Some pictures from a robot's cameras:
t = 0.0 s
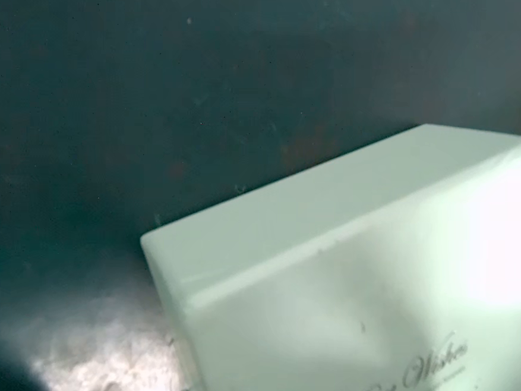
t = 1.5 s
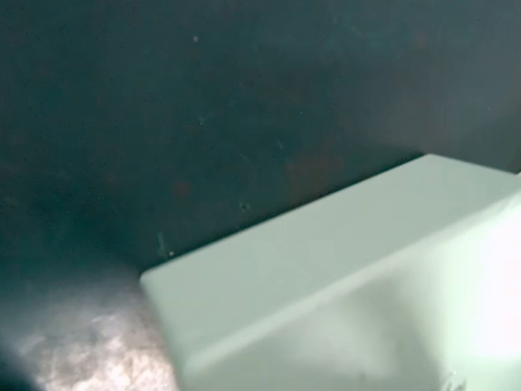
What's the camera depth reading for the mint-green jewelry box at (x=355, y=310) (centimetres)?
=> Approximately 7.3 centimeters.
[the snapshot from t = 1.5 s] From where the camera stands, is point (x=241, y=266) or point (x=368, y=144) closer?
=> Point (x=241, y=266), I think.
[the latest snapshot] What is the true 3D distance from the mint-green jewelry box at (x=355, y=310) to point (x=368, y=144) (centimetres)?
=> approx 5.2 centimeters
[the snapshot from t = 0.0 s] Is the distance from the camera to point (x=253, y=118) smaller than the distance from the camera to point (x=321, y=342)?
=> No
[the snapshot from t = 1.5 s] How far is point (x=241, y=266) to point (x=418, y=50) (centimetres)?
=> Approximately 7.4 centimeters.
